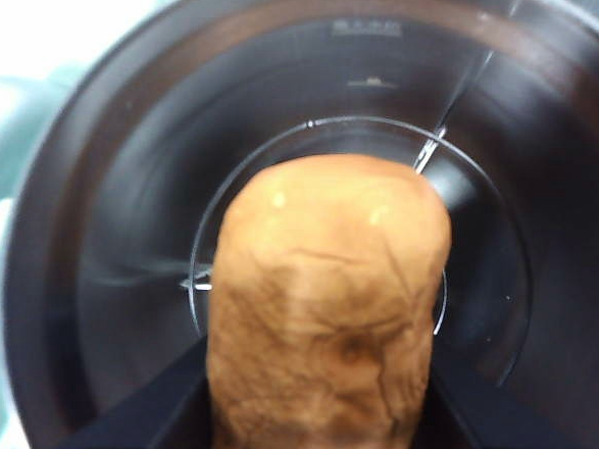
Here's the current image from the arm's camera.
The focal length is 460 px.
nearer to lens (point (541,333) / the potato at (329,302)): potato at (329,302)
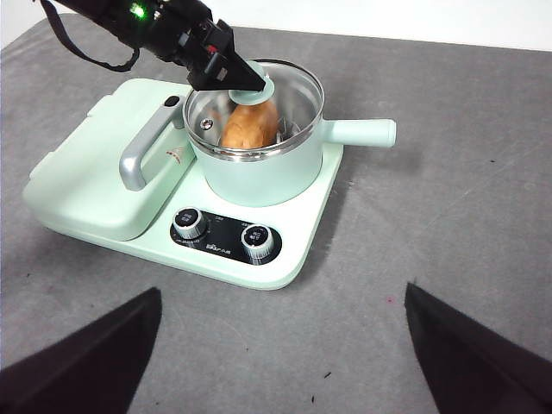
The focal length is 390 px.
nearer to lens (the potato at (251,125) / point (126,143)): potato at (251,125)
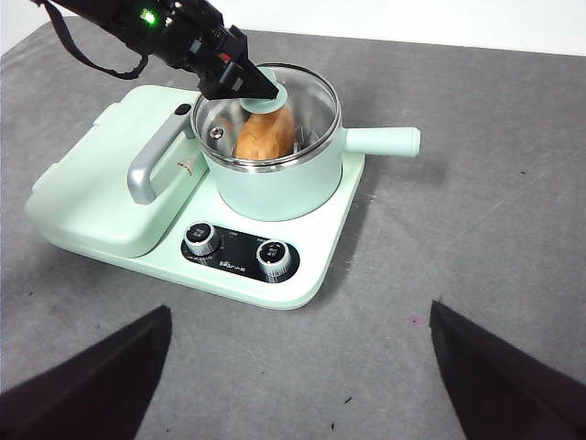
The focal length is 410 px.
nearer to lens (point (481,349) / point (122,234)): point (481,349)
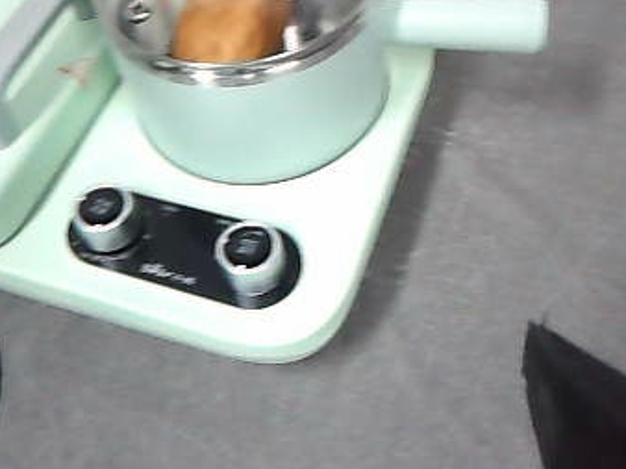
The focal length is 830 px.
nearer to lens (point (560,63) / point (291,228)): point (291,228)
